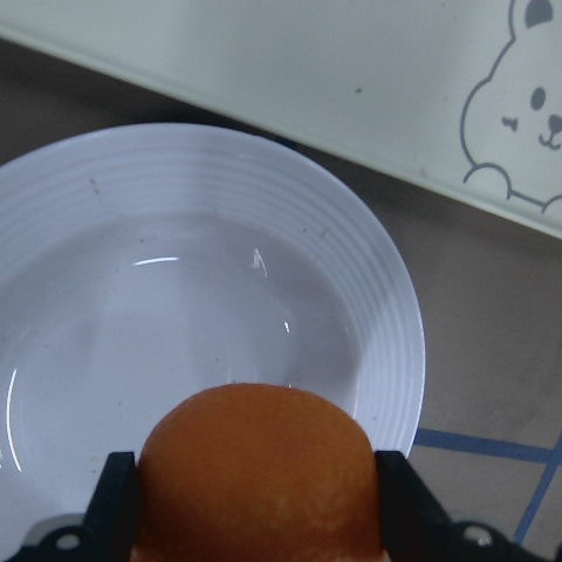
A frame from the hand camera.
How far are you from the orange? Measure from the fingertips. No need to be exact.
Roughly 3 centimeters.
